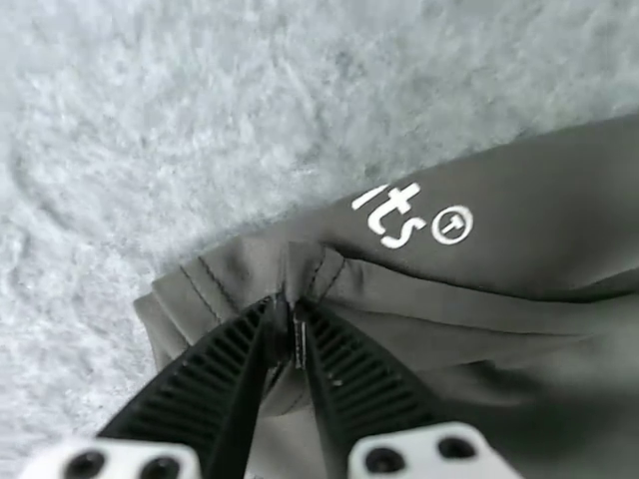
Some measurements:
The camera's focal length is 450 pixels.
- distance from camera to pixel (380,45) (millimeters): 138
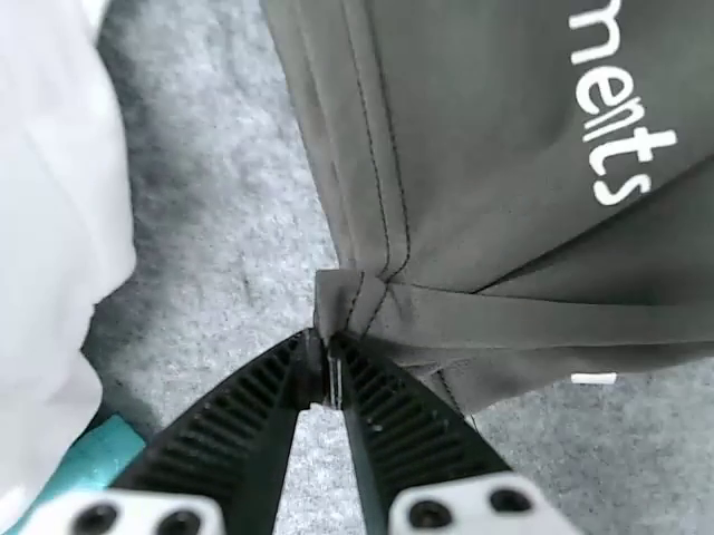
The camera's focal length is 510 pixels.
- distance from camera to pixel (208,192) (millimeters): 155
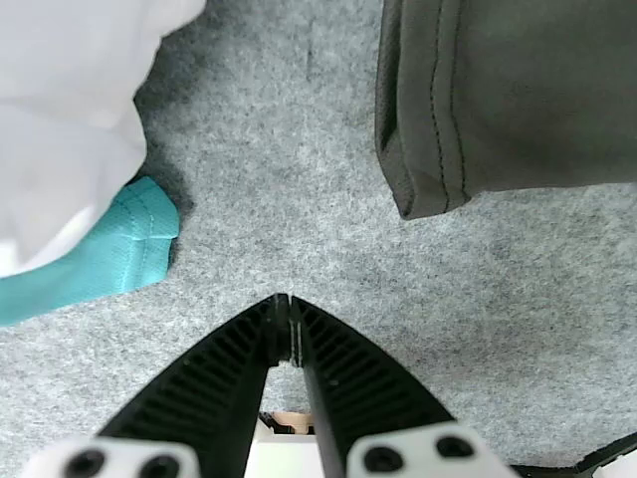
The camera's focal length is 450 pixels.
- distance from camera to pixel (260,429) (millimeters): 228
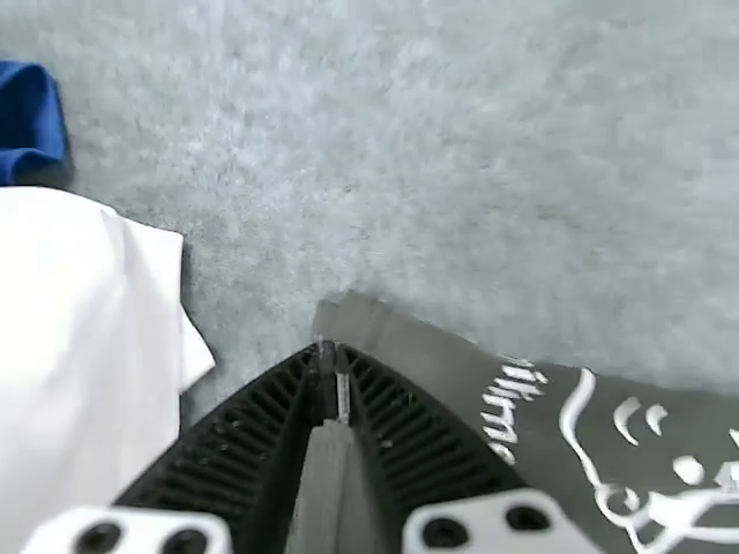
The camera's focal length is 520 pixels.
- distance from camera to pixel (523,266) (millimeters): 224
